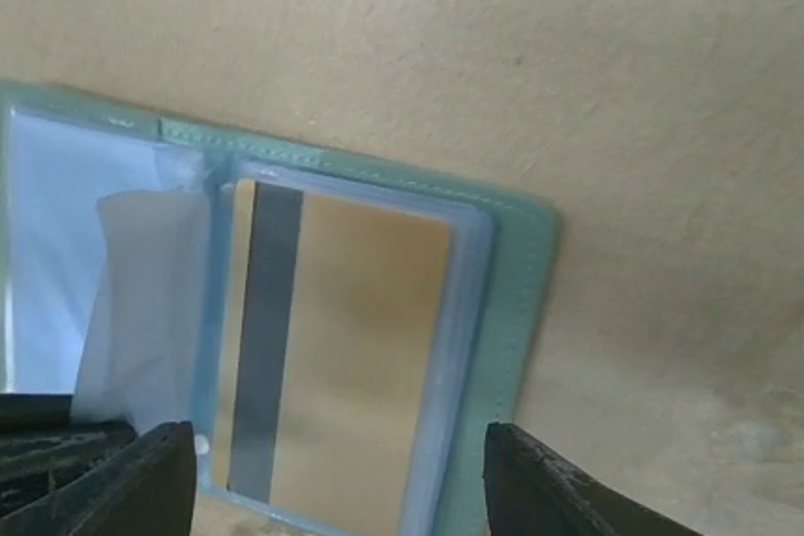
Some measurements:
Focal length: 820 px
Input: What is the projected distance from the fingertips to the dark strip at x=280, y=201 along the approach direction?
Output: roughly 3.1 in
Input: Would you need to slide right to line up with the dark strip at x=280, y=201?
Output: no
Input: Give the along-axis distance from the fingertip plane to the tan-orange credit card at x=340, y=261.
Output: roughly 2.6 in
